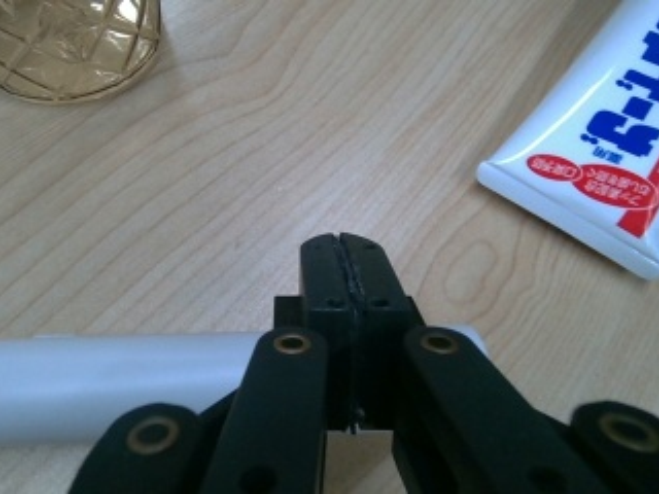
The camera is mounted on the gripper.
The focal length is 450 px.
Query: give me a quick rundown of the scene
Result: A black gripper reaches over a light wood-grain surface, with a smooth white cylindrical object lying behind its fingers. A white tube with blue and red Japanese print is at the right edge, and a shiny gold-toned item with a crisscross pattern is in the top left corner.
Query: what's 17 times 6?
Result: It's 102.
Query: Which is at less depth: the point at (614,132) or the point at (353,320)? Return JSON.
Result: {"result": "point at (353,320)"}
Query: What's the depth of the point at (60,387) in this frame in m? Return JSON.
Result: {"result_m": 0.086}
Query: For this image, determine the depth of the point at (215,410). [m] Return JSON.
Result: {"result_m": 0.065}
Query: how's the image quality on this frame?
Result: It's a bit soft and grainy, but bright enough to make out the main objects.
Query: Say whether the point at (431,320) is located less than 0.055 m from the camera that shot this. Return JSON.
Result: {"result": false}
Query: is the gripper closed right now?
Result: Yes, the two black fingertips are pressed together.
